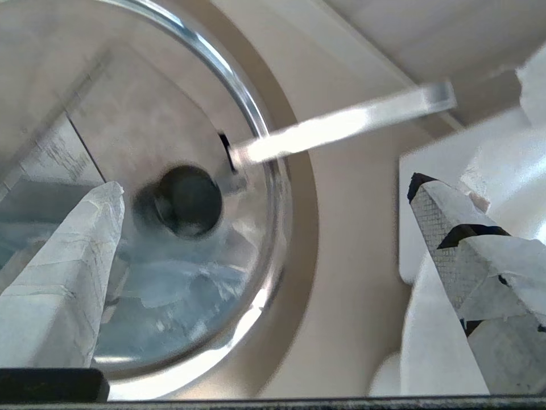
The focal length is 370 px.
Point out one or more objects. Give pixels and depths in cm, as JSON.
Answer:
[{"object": "lid", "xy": [43, 114], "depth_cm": 18.1}, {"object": "strip", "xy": [346, 119], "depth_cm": 36.9}, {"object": "knob", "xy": [189, 199], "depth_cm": 20.6}]

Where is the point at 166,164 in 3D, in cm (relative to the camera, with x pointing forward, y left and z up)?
(22.5, 6.7, 2.5)

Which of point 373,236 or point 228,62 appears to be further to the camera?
point 373,236

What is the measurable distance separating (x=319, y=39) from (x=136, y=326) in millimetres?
296

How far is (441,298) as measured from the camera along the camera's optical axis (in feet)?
0.92

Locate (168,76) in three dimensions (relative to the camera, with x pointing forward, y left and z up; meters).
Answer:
(0.236, 0.069, 0.085)

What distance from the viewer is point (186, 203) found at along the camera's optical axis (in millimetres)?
204

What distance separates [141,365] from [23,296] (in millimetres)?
137

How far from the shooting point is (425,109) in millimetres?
466

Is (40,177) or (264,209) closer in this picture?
(40,177)

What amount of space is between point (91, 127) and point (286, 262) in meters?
0.16

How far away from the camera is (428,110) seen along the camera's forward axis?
0.47 m

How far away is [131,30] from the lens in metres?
0.22

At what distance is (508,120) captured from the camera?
35.2 centimetres

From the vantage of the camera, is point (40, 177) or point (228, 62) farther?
point (228, 62)

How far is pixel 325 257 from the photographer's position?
312 mm

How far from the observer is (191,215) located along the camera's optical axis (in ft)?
0.67

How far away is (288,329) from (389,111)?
284 millimetres
